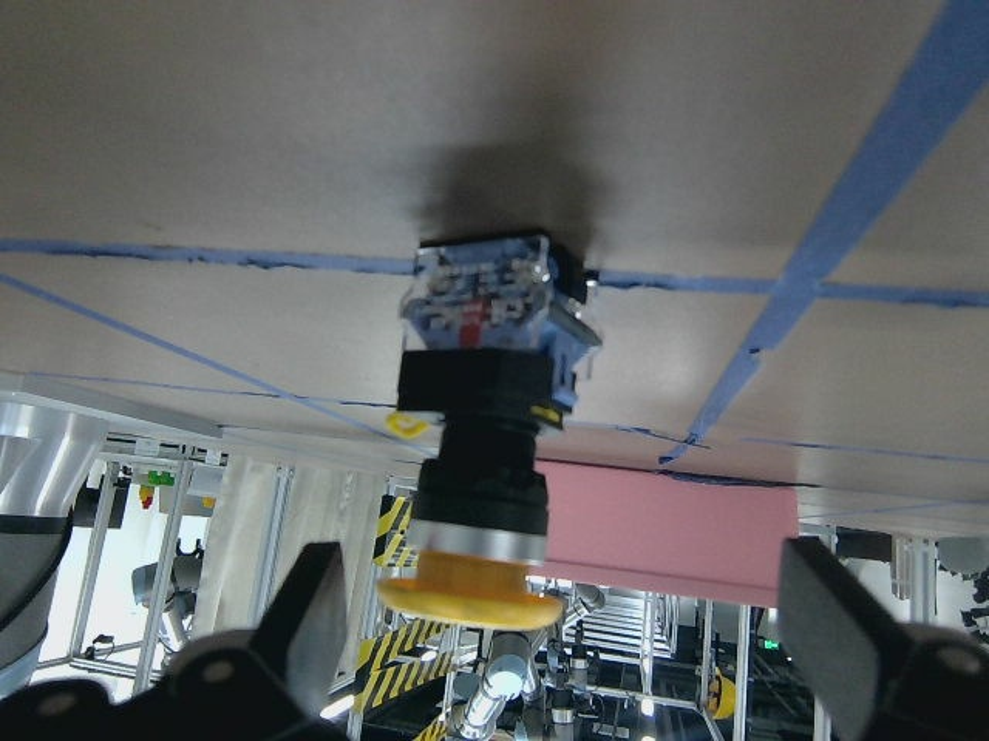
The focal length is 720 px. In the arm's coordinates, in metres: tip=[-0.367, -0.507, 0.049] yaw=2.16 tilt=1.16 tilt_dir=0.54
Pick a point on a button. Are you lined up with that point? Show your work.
Button: pixel (481, 448)
Where the gripper would land, going straight down: (559, 543)
Gap right in the image ≈ -0.019 m
Gap up in the image ≈ 0.009 m
Image right, in the arm's axes = (cos(yaw), sin(yaw)) = (cos(2.16), sin(2.16)) = (-0.556, 0.831)
Image up, in the arm's axes = (-sin(yaw), cos(yaw)) = (-0.831, -0.556)
Move = gap right × image right + gap up × image up = -0.019 × (-0.556, 0.831) + 0.009 × (-0.831, -0.556) = (0.003, -0.021) m
Goal = tip + move = (-0.367, -0.507) + (0.003, -0.021) = (-0.364, -0.528) m
Length of the move = √(0.003² + (-0.021)²) = 0.021 m
Lined up (within 0.02 m)? 0.021 ≥ 0.02, so no
